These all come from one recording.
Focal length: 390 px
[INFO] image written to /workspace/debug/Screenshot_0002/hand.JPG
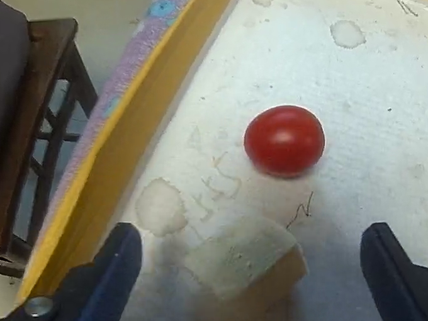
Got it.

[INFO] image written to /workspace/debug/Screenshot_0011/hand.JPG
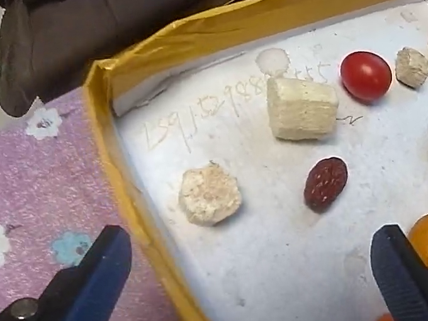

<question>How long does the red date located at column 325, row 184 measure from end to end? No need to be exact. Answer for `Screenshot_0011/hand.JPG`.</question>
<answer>1 inch</answer>
